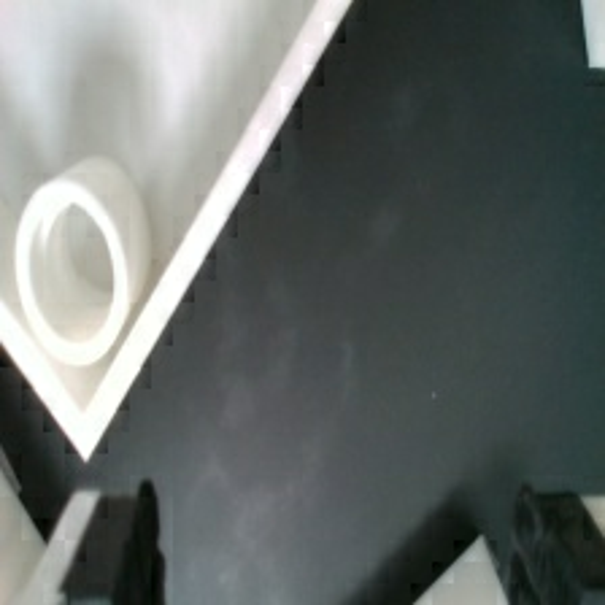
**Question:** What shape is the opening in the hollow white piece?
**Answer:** Round

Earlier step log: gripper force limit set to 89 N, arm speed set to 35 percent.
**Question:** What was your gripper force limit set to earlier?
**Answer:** 89 N

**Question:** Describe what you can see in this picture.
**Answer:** A white, ring-shaped hollow piece sits in the corner of a white tray or box on a dark surface, with the gripper's fingers at the bottom edge of the view.

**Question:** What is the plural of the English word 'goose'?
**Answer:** Geese

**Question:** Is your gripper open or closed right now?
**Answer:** The gripper is open.

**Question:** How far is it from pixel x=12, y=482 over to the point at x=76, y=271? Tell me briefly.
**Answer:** Approximately 2.2 inches.

